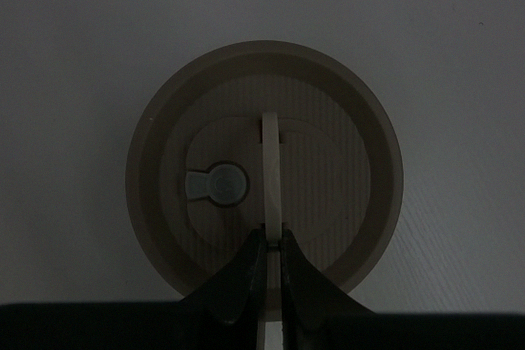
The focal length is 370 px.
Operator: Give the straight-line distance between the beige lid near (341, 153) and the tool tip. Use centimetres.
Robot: 4.8 centimeters
